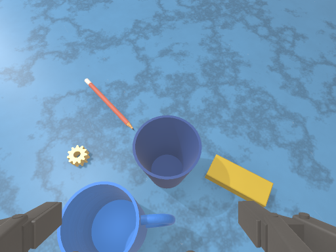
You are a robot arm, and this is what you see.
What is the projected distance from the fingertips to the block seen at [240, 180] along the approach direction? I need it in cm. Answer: 16.9 centimeters forward.
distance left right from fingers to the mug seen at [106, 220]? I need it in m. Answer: Something like 0.072 meters left.
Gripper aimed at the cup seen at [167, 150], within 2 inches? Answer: yes
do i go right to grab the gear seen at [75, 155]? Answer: no
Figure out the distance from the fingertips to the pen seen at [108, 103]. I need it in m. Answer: Roughly 0.279 meters.
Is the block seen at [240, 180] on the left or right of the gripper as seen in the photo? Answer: Right for the block seen at [240, 180].
